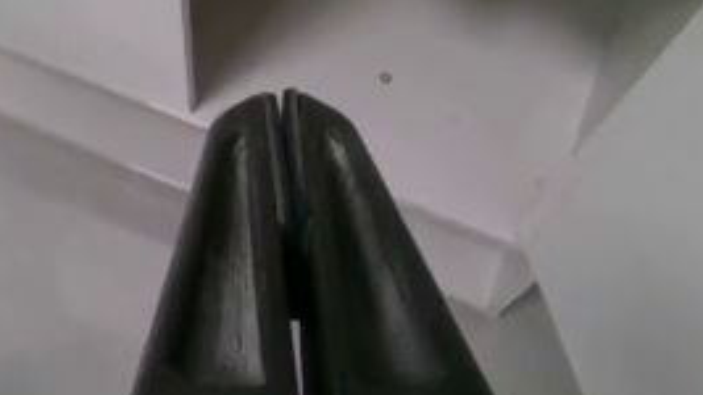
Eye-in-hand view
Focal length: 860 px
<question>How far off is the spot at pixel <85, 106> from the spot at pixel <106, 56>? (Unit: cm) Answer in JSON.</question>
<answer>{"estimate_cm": 11.6}</answer>
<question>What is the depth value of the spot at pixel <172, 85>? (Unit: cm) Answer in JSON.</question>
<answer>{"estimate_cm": 66.1}</answer>
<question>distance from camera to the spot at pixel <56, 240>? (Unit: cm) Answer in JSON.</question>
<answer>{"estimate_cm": 72.5}</answer>
